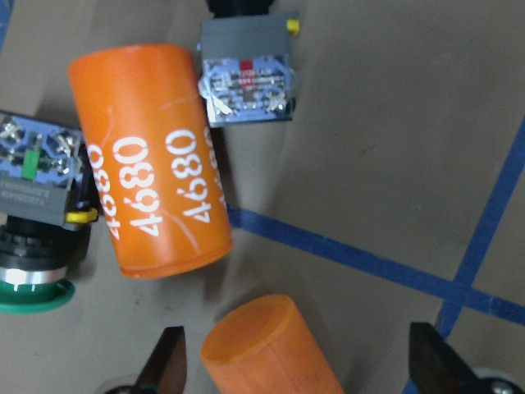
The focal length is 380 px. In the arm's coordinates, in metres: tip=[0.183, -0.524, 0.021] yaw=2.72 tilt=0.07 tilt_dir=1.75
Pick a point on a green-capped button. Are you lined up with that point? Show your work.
Green-capped button: pixel (33, 271)
Spot straight below the gripper: (294, 334)
Error right in the image: about -0.099 m
Error up in the image: about 0.035 m
Image right, in the arm's axes = (cos(yaw), sin(yaw)) = (cos(2.72), sin(2.72)) = (-0.912, 0.409)
Image up, in the arm's axes = (-sin(yaw), cos(yaw)) = (-0.409, -0.912)
Move = error right * image right + error up * image up = -0.099 * (-0.912, 0.409) + 0.035 * (-0.409, -0.912) = (0.076, -0.072) m
New position = tip + move = (0.183, -0.524) + (0.076, -0.072) = (0.259, -0.596) m
Length of the move = sqrt(0.076^2 + (-0.072)^2) = 0.105 m
Lined up (within 0.02 m)? 0.105 >= 0.02, so no
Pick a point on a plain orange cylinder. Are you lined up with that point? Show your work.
Plain orange cylinder: pixel (271, 345)
Spot straight below the gripper: (294, 334)
Error right in the image: about -0.011 m
Error up in the image: about 0.005 m (measured parallel to the ground, though from here the point appears below the landing spot)
Image right, in the arm's axes = (cos(yaw), sin(yaw)) = (cos(2.72), sin(2.72)) = (-0.912, 0.409)
Image up, in the arm's axes = (-sin(yaw), cos(yaw)) = (-0.409, -0.912)
Move = error right * image right + error up * image up = -0.011 * (-0.912, 0.409) + 0.005 * (-0.409, -0.912) = (0.008, -0.009) m
New position = tip + move = (0.183, -0.524) + (0.008, -0.009) = (0.191, -0.533) m
Length of the move = sqrt(0.008^2 + (-0.009)^2) = 0.012 m
Lined up (within 0.02 m)? 0.012 < 0.02, so yes
